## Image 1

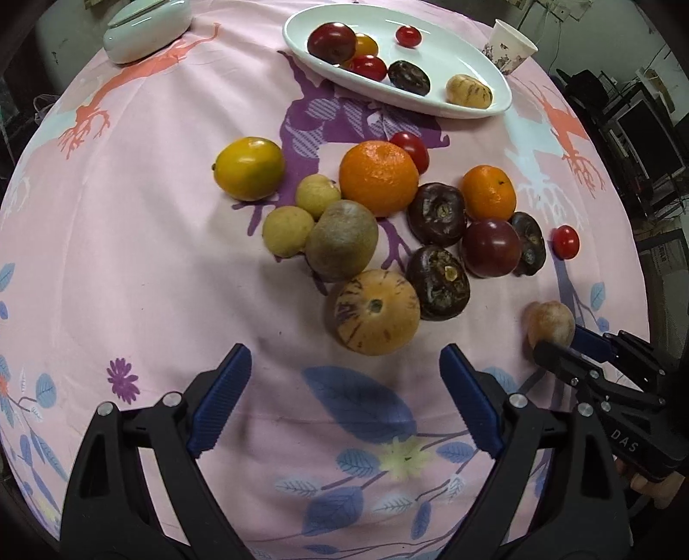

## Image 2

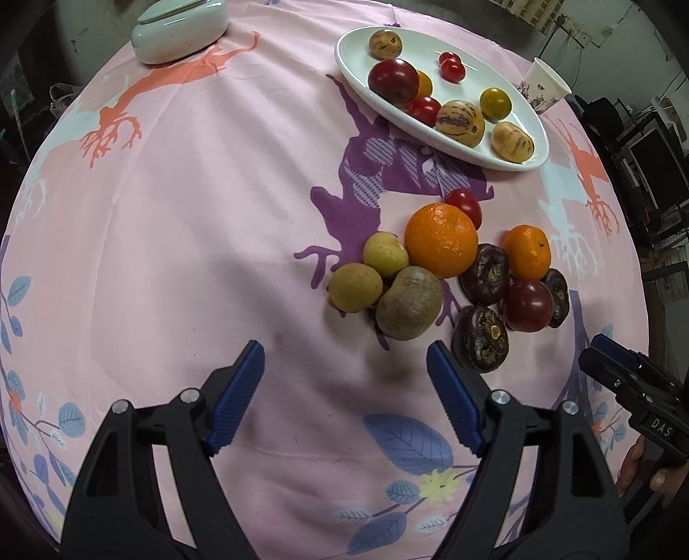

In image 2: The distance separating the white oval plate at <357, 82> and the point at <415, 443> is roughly 263 mm.
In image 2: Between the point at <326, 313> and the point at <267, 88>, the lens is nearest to the point at <326, 313>.
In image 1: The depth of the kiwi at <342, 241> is 124 mm.
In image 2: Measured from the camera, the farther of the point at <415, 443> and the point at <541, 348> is the point at <541, 348>.
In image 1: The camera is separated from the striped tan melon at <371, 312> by 117 mm.
